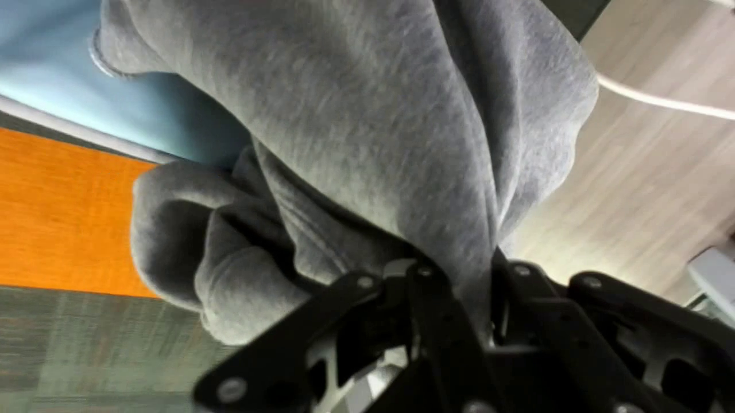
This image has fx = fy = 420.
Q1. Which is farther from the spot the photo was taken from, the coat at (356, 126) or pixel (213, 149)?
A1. pixel (213, 149)

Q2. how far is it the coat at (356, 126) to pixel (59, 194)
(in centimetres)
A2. 126.4

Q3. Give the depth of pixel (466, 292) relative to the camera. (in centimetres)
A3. 13.0

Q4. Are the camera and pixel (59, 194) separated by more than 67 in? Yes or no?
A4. no

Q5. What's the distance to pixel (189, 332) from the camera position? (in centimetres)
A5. 169.0

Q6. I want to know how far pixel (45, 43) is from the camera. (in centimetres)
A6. 22.3

